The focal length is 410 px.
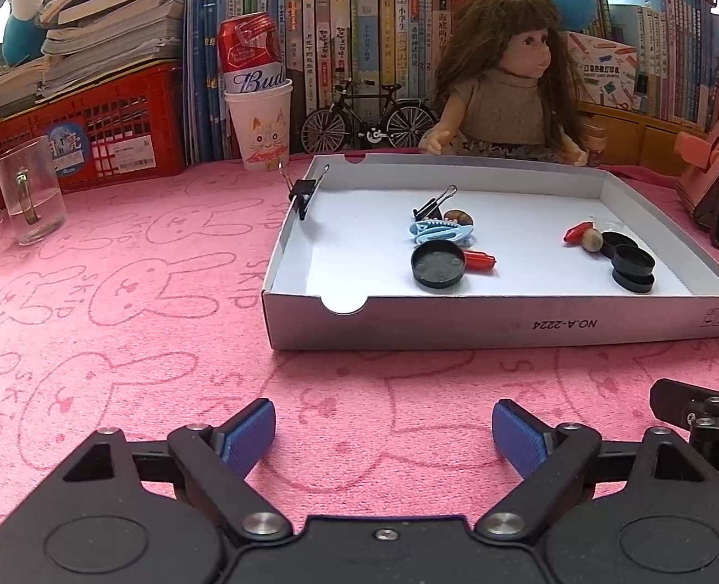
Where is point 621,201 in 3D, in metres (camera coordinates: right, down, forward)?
(0.255, -0.092, 0.337)

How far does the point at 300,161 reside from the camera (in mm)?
473

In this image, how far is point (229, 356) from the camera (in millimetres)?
202

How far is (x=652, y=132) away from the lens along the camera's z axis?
445 mm

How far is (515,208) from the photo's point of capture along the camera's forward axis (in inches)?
13.59

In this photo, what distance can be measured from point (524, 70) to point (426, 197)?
0.601 feet

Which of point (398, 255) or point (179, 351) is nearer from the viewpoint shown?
point (179, 351)

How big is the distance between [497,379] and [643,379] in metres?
0.086

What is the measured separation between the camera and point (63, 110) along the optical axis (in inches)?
16.08

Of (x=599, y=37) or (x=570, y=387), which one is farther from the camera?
(x=599, y=37)

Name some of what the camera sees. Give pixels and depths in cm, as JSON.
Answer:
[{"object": "flat black round cap", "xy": [438, 267], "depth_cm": 24.3}, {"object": "light-blue hair clip", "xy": [438, 232], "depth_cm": 27.7}, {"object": "nut-like ball", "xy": [591, 240], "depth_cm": 27.9}, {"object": "shallow white cardboard box lid", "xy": [499, 328], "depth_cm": 19.0}]

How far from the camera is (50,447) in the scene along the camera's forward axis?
0.482 feet

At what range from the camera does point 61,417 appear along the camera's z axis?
162 mm

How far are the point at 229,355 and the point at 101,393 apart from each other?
7.4 centimetres

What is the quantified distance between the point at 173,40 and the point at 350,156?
0.281 metres

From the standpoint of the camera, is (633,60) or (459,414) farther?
(633,60)

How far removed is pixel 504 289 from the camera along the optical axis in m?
0.244

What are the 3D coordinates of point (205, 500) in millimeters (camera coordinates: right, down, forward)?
(-31, 40, 69)
